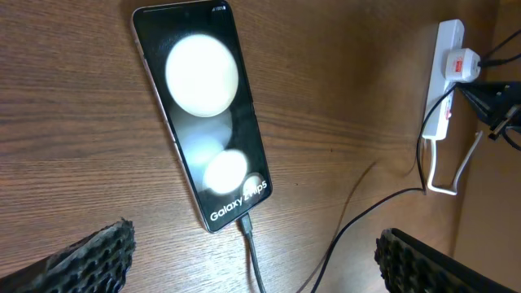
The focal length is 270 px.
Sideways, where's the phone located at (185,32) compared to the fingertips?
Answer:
It comes to 4.9 centimeters left.
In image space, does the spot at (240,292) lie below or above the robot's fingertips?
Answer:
In the photo, the spot at (240,292) is below the robot's fingertips.
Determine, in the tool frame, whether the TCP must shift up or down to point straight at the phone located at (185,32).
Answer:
It's up.
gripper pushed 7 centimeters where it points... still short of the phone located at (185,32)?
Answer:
Yes
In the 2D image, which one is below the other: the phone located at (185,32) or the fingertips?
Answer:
In the 2D image, the fingertips are below the phone located at (185,32).
